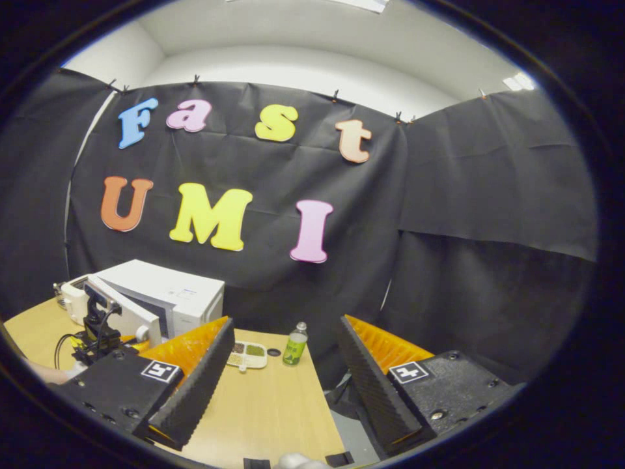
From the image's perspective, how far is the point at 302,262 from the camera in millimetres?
932

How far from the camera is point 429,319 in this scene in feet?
2.397

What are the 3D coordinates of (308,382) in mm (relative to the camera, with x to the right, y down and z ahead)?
(11, 523, 501)

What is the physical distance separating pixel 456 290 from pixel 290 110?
1179 millimetres

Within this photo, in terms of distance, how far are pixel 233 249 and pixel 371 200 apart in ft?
2.315

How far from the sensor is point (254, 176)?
2.913 feet

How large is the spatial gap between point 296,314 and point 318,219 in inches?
20.39

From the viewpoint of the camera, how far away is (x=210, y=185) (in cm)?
84.2

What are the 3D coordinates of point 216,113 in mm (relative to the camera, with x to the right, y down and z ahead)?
(-451, -702, 802)

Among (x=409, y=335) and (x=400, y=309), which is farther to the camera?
(x=400, y=309)

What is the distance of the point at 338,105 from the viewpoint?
0.940 metres

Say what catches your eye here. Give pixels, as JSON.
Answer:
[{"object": "table", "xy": [267, 410]}]

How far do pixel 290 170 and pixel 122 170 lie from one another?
88.1cm

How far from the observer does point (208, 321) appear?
51.0 centimetres

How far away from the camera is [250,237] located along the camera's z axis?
2.934 ft

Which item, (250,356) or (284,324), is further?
(284,324)

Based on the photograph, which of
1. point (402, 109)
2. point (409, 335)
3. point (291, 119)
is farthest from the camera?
point (402, 109)

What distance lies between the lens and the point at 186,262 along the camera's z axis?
32.39 inches
